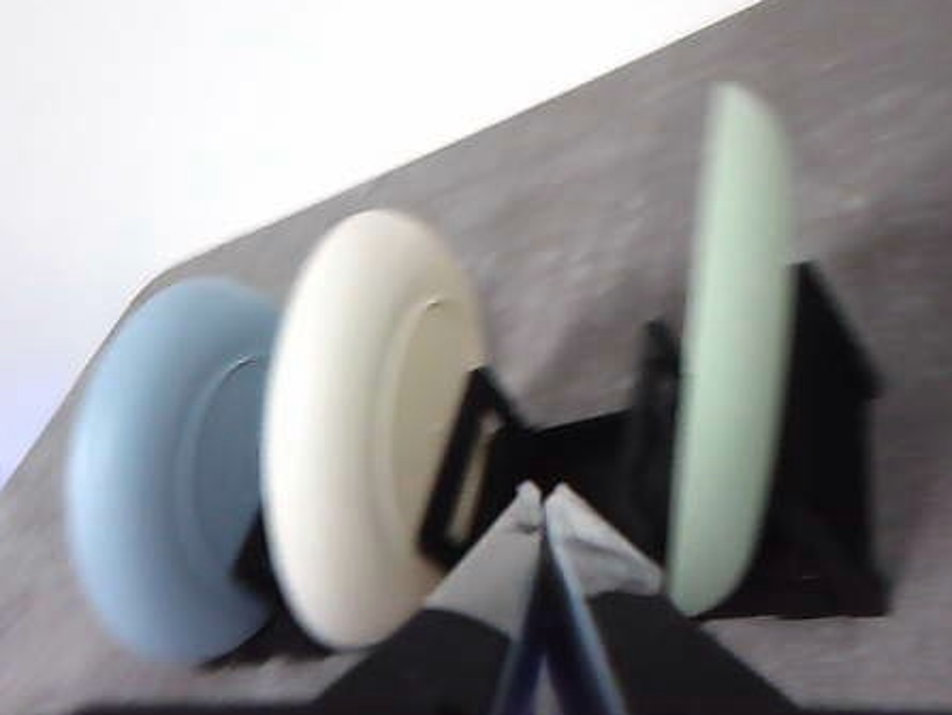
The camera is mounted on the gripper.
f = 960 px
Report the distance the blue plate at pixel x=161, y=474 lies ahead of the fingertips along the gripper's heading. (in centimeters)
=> Around 28.0 centimeters
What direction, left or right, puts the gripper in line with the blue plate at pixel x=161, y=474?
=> Left
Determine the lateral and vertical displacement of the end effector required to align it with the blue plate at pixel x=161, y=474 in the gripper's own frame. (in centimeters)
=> Left 17.8 centimeters; down 15.1 centimeters
